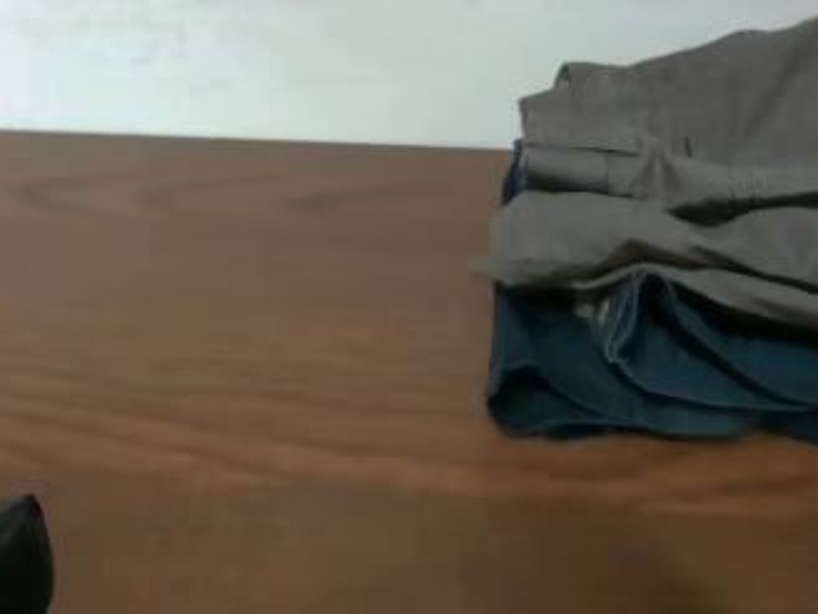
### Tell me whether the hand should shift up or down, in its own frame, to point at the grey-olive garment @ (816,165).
down

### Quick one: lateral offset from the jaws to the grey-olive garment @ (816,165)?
right 15.0cm

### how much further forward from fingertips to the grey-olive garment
24.2cm

